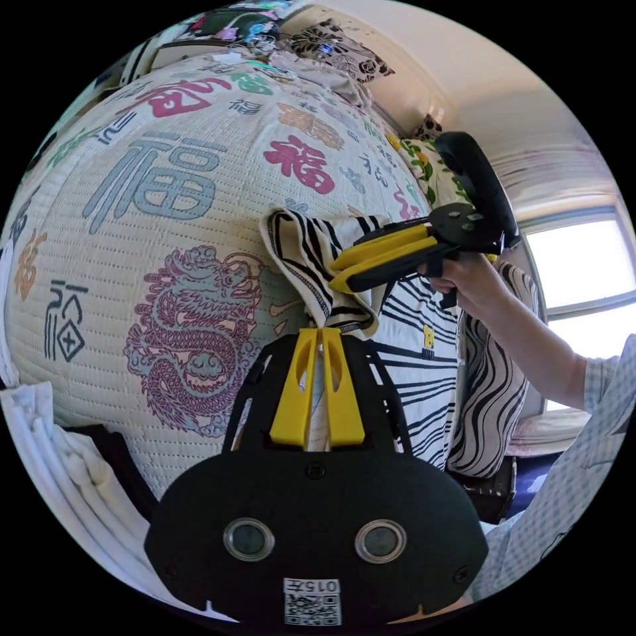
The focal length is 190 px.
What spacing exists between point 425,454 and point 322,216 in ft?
1.81

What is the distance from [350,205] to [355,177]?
106 millimetres

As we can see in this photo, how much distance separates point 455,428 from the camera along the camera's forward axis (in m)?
0.58

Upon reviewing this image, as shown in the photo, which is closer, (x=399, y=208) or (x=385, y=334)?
(x=385, y=334)

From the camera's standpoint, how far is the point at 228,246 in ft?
0.49

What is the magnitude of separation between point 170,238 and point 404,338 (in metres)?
0.35

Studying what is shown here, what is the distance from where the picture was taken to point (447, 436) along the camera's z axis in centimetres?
46.4

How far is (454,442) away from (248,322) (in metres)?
0.90

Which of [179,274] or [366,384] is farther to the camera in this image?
[179,274]

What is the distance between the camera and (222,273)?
146 millimetres

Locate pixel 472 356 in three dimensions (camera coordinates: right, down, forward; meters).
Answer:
(0.783, 0.161, 0.765)

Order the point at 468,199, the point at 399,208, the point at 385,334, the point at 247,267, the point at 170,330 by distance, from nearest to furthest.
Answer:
the point at 170,330
the point at 247,267
the point at 385,334
the point at 399,208
the point at 468,199

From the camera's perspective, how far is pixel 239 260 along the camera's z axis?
156mm

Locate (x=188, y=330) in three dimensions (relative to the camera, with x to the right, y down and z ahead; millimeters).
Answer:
(-104, 4, 125)

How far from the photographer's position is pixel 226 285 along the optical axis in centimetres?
14.7

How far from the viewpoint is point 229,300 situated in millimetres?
148

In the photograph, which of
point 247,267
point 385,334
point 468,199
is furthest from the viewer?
point 468,199

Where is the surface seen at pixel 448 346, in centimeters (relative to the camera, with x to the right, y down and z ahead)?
(37.6, 6.2, 47.0)

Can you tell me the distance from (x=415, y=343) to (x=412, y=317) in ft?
0.17

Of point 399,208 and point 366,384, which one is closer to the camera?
point 366,384

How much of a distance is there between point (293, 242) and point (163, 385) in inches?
6.47

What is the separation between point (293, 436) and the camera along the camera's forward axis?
61 mm

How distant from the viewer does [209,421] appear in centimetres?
12.5
